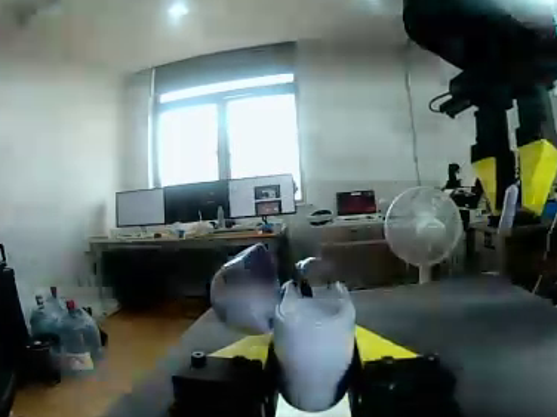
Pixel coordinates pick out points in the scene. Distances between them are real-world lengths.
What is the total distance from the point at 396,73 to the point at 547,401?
2.983 meters

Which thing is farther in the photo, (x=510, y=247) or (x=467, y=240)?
(x=467, y=240)

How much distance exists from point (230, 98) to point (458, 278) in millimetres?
2856

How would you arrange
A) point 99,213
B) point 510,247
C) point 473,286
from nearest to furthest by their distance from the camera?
point 473,286
point 510,247
point 99,213

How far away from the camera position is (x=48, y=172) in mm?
2026

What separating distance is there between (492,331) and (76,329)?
1.960m

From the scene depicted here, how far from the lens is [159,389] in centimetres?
33.2

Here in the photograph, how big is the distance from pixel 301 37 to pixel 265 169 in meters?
1.341

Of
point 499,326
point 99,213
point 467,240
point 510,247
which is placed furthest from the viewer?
point 99,213

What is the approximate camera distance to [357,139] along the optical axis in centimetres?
272.3

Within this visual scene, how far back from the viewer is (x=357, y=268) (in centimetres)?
247.9

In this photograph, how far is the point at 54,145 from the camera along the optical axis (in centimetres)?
209.2

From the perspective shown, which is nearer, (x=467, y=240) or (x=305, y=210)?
(x=467, y=240)

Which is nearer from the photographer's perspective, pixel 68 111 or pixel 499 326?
pixel 499 326

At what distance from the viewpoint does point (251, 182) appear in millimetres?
2626

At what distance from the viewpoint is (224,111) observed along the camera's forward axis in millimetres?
3035

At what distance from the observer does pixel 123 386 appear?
1.404 metres

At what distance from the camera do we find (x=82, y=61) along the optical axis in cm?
232.7

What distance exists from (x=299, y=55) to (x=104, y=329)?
10.108ft

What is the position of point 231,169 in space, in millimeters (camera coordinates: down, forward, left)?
(-384, 3036, 462)

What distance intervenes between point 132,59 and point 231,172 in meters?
1.629

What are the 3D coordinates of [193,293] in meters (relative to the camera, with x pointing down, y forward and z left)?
(0.846, 2.978, 0.867)

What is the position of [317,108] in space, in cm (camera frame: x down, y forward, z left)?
(-93.5, 279.4, -35.4)
